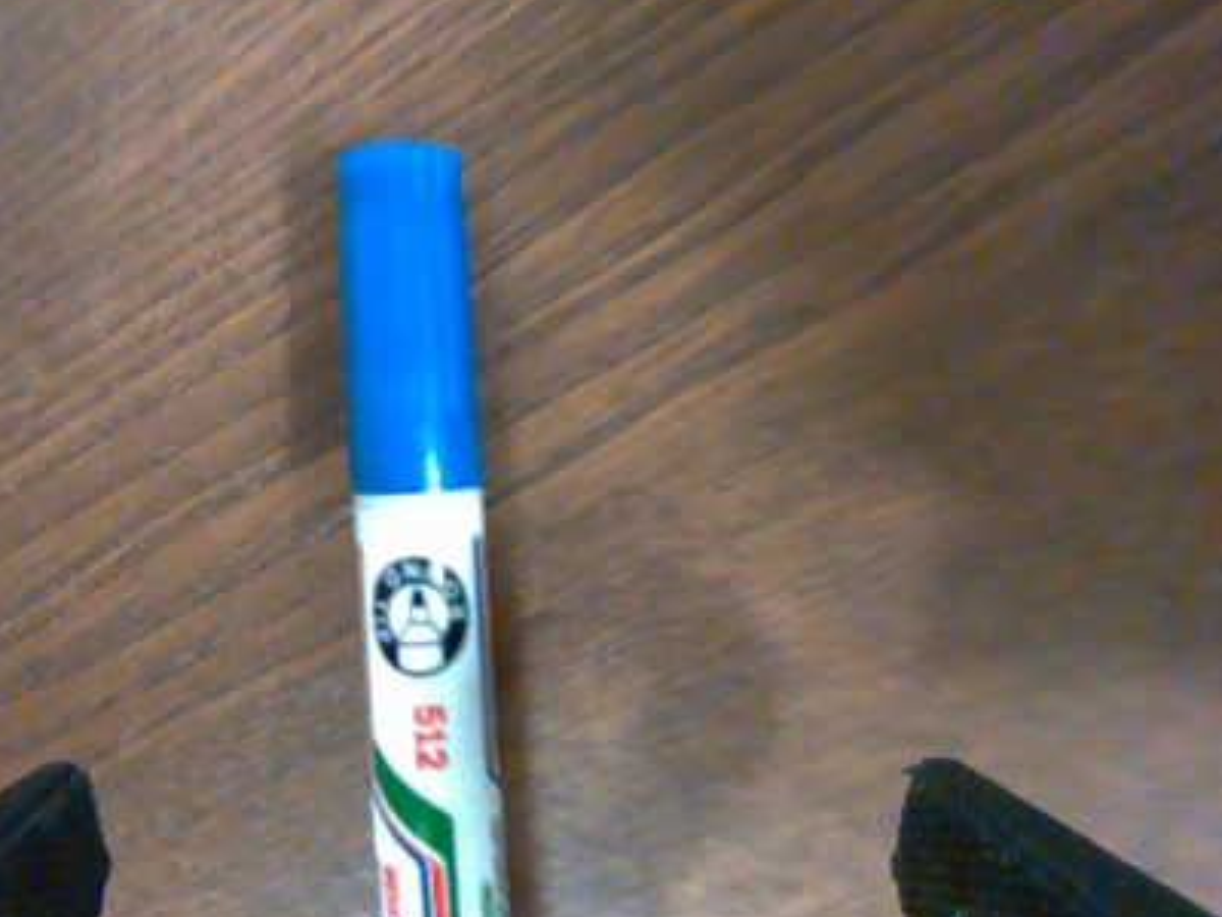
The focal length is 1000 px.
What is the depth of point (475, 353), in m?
0.123
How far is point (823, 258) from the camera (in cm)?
11.2
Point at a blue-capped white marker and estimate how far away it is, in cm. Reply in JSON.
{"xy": [404, 249], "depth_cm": 11.0}
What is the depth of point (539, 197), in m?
0.120
